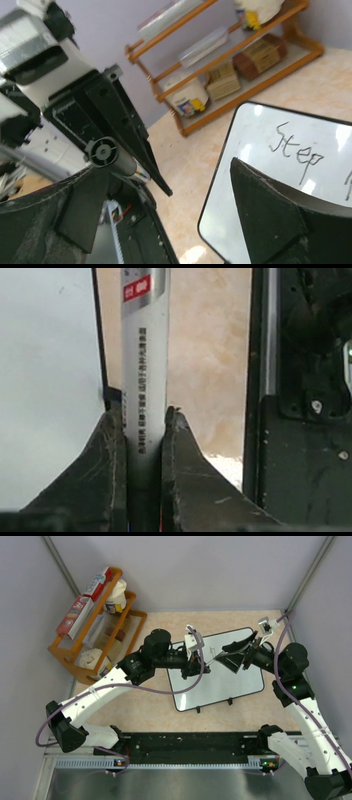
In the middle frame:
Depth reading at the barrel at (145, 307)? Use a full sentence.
From the viewpoint of this photo, the barrel at (145, 307) is 0.099m away.
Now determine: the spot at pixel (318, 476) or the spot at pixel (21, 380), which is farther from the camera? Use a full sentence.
Ranking the spot at pixel (318, 476) and the spot at pixel (21, 380) by depth, the farther comes out as the spot at pixel (318, 476).
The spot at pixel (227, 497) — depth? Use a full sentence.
The spot at pixel (227, 497) lies at roughly 0.086m from the camera.
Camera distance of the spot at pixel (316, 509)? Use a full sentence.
As far as I can tell, the spot at pixel (316, 509) is 0.476m from the camera.
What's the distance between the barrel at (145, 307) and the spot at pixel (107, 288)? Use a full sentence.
In the real scene, the barrel at (145, 307) and the spot at pixel (107, 288) are separated by 0.442m, point to point.
